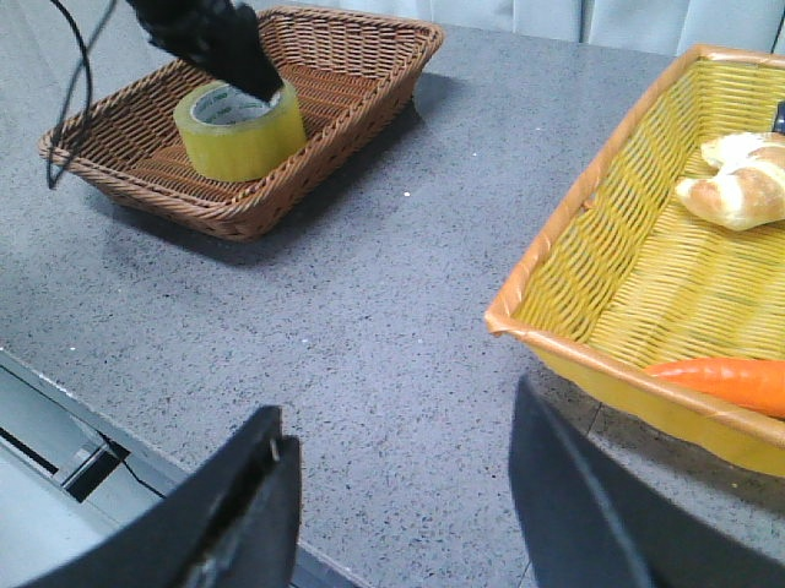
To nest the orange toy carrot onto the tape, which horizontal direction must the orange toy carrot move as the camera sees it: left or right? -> left
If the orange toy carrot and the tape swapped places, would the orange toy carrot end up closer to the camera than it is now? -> no
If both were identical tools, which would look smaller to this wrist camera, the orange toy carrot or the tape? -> the tape
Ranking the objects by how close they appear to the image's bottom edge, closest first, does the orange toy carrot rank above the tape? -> yes
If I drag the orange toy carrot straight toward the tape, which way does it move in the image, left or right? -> left
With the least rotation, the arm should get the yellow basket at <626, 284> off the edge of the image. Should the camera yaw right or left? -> left
